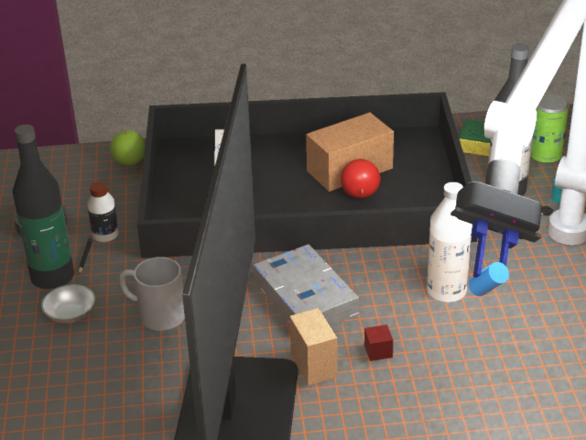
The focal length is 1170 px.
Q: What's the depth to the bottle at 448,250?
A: Roughly 1.90 m
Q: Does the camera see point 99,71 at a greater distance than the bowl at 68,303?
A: Yes
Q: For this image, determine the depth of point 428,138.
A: Roughly 2.36 m
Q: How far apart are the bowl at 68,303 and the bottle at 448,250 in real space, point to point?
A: Roughly 0.64 m
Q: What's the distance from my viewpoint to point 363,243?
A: Roughly 2.08 m
